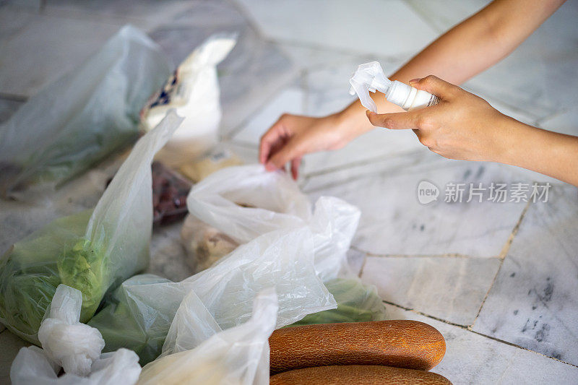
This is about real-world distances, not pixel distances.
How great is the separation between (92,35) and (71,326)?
4.75 ft

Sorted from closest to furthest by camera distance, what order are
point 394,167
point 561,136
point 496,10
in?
point 561,136 → point 496,10 → point 394,167

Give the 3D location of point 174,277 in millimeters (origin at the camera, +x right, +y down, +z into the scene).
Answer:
(-252, 188, 1089)

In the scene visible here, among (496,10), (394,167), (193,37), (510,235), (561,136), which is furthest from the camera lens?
(193,37)

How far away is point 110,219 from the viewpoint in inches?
34.5

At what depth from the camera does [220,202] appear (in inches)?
40.5

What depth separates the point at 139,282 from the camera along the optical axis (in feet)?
2.93

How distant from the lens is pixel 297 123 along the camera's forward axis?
1.11 m

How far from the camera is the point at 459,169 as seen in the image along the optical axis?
134cm

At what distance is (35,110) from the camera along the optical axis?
135 cm

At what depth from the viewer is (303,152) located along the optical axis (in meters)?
1.10

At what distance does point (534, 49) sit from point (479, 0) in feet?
1.44

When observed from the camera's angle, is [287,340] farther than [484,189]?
No

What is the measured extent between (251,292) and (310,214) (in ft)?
0.81

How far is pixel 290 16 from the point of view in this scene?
6.56 feet

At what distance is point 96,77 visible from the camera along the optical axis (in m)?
1.40

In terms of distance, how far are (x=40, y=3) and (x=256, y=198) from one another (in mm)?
1460

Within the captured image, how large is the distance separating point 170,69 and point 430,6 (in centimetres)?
111

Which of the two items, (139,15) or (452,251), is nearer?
(452,251)

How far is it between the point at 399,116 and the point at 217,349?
421 mm

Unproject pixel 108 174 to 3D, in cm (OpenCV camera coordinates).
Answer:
(-48, -5, 132)

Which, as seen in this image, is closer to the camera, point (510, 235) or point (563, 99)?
point (510, 235)

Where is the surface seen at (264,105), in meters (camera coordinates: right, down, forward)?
(-0.08, -0.28, 1.58)
